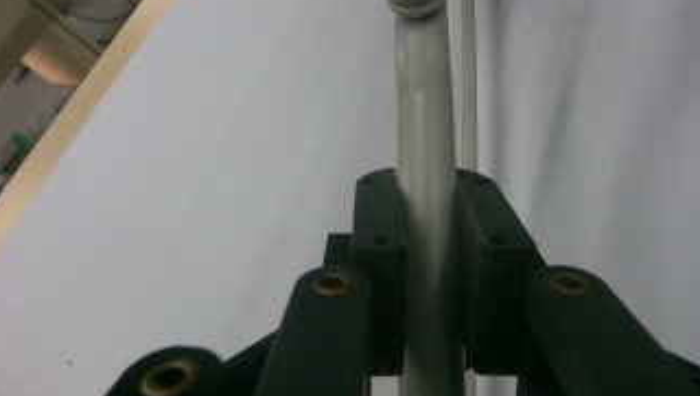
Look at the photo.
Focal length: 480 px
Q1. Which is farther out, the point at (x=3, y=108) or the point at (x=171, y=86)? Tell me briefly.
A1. The point at (x=3, y=108), by depth.

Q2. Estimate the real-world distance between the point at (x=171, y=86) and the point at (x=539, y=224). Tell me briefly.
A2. They're about 28.6 centimetres apart.

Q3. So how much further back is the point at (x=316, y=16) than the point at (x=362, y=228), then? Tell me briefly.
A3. Just about 23.8 centimetres.

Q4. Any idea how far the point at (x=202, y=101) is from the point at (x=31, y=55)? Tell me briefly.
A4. 180.2 centimetres

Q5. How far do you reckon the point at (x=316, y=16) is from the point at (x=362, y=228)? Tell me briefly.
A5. Just about 27.2 centimetres.

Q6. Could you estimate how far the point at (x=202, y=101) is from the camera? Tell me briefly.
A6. Depth: 33.4 centimetres.

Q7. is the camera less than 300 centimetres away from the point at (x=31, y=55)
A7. yes

